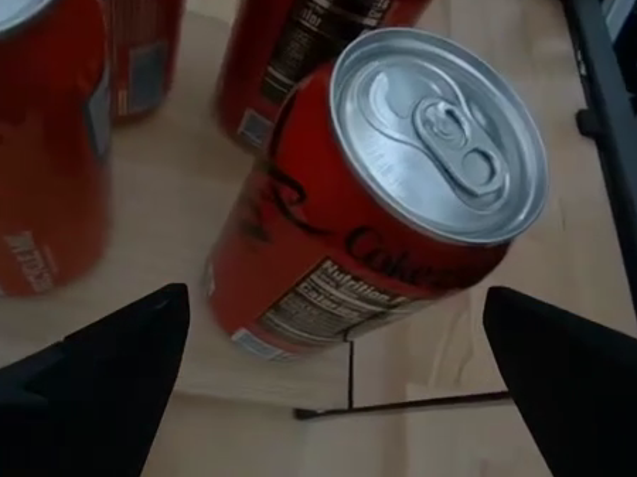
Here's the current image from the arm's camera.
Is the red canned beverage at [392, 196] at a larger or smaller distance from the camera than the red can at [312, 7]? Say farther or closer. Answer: closer
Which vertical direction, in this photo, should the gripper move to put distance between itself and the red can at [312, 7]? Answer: down
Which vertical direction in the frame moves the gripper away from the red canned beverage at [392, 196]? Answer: down
